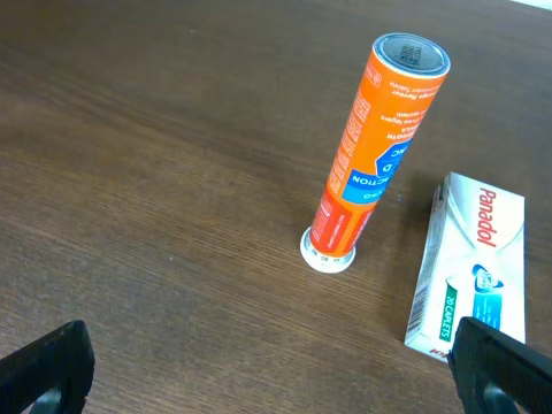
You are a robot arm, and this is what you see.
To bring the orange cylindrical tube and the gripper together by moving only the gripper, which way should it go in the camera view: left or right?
right
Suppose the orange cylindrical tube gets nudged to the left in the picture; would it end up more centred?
yes
